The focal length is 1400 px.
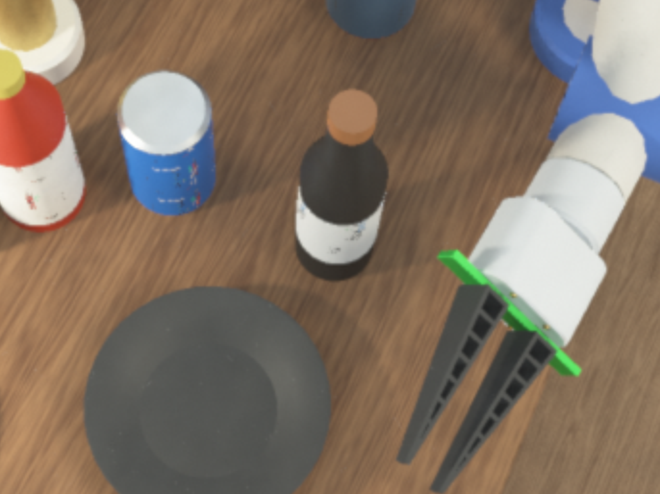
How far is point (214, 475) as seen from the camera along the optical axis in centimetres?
100.5

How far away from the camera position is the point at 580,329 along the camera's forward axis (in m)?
1.942

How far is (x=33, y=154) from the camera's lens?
3.093 feet

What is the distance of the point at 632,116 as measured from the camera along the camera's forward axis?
3.135 ft
